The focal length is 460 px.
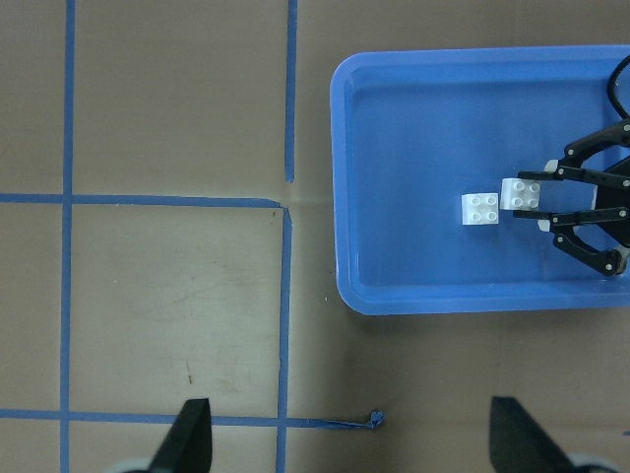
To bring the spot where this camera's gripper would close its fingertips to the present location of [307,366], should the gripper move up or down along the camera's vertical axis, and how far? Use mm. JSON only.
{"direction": "down", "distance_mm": 82}

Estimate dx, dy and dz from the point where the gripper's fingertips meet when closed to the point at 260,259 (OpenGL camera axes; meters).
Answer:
(-0.075, 0.034, -0.336)

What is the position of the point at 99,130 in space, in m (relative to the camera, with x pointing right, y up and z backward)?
(-0.236, 0.117, -0.495)

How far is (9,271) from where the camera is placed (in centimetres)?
50.1

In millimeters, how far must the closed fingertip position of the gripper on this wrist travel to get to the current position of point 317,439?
378

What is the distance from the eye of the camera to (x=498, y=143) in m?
0.489

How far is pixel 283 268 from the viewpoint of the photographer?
0.497 m

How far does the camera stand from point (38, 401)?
1.655 feet

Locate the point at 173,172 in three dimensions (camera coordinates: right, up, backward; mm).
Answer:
(-156, 71, -495)

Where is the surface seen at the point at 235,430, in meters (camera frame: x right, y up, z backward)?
(-0.090, -0.211, -0.502)

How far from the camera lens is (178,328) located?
1.640 ft

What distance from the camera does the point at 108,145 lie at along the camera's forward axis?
495 millimetres

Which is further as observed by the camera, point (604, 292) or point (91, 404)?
point (91, 404)

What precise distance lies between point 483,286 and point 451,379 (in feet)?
0.354

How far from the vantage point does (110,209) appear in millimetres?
497

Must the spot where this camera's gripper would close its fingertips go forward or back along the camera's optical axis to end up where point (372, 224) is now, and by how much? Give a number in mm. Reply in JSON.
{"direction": "forward", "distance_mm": 333}

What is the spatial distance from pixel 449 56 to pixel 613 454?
0.462 metres

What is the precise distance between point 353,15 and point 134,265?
14.13 inches

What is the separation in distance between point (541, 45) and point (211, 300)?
0.448 meters

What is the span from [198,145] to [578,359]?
47.2 centimetres

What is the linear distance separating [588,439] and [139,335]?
0.504 m

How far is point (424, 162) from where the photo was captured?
490 mm

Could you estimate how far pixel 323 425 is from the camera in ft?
1.640
